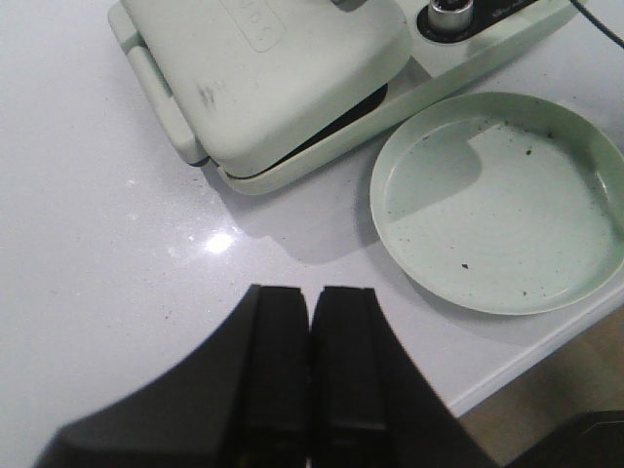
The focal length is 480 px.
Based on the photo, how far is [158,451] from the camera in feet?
0.182

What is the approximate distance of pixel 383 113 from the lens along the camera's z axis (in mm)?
361

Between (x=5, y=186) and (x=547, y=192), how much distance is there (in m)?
0.479

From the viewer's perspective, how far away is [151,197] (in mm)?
426

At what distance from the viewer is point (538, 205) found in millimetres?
357

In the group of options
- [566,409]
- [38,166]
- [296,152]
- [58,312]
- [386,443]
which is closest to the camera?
[386,443]

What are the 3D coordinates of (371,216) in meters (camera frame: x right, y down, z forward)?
(0.047, 0.004, 0.382)

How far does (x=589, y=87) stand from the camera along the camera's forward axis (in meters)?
0.401

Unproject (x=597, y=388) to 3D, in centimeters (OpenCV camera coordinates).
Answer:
(57.6, 35.7, 97.6)

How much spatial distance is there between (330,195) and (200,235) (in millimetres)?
114

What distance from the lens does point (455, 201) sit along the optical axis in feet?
1.214

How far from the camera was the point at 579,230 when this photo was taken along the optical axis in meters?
0.343

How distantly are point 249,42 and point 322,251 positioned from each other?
164 mm

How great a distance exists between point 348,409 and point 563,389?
109.9cm

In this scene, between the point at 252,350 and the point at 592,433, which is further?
the point at 592,433

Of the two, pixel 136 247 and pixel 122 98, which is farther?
pixel 122 98

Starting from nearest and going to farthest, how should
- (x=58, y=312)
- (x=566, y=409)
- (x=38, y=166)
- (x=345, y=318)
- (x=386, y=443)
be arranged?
(x=386, y=443), (x=345, y=318), (x=58, y=312), (x=38, y=166), (x=566, y=409)

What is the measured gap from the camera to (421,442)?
0.066 m

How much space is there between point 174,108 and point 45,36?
313 millimetres

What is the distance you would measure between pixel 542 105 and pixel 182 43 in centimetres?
28.2

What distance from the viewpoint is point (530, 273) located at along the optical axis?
0.336 m

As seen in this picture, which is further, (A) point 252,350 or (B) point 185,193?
(B) point 185,193

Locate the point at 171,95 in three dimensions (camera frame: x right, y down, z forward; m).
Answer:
(-0.109, -0.090, 0.370)
